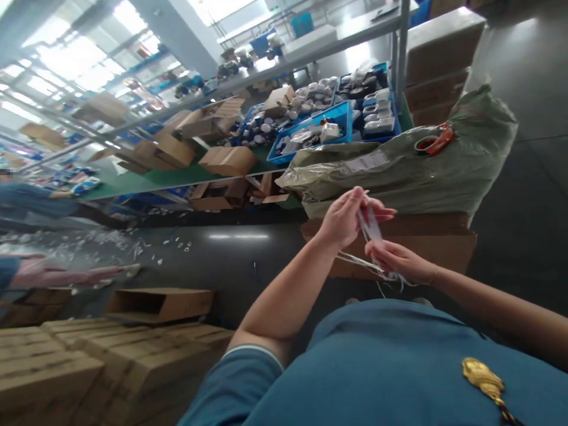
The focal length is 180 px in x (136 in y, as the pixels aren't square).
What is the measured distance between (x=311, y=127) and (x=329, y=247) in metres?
1.16

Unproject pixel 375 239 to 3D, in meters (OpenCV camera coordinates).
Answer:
(0.168, 0.065, 0.317)

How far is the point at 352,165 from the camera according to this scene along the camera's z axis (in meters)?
0.86

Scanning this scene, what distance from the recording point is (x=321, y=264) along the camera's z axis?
0.988 feet

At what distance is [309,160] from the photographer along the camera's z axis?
104.9 centimetres

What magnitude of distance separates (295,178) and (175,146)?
172.8cm

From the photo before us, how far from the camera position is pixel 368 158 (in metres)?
0.84

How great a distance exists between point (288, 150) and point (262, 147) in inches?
17.47

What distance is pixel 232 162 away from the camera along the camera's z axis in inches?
52.82

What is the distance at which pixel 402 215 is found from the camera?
3.172 ft

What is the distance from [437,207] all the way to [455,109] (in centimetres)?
54.6

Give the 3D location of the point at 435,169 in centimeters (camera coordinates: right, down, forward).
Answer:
(64.4, -24.4, 70.6)

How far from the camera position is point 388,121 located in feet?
3.03

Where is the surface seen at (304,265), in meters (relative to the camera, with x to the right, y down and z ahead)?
(0.035, 0.114, 0.296)

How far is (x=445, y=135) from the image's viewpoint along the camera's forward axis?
648mm

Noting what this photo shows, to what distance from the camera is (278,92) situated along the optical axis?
5.092 ft
